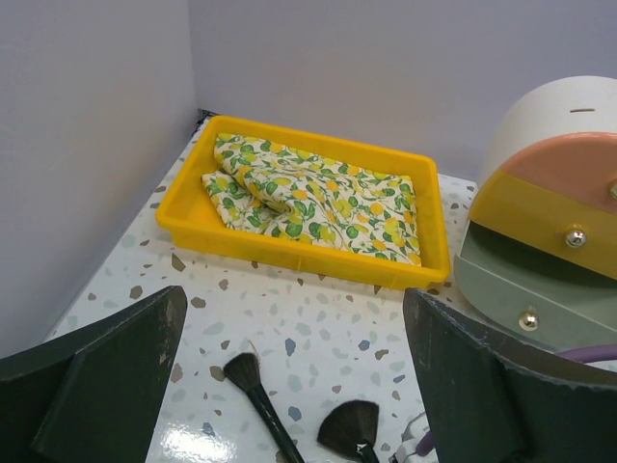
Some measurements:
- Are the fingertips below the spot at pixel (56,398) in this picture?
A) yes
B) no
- B
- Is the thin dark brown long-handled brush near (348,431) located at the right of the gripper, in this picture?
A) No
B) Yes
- B
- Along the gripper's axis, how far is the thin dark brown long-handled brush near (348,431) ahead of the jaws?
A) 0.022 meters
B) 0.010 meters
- A
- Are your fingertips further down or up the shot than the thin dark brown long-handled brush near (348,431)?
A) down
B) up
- B
